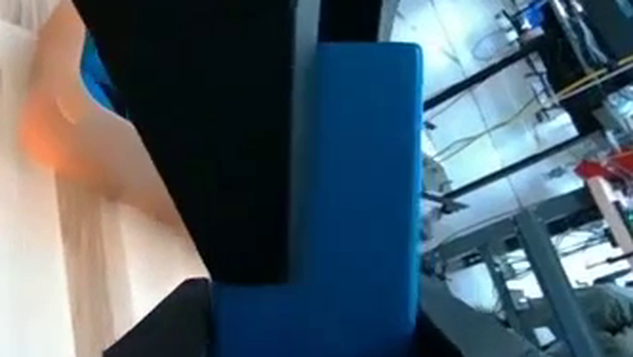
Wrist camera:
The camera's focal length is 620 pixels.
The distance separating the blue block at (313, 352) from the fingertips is 2.2 cm.
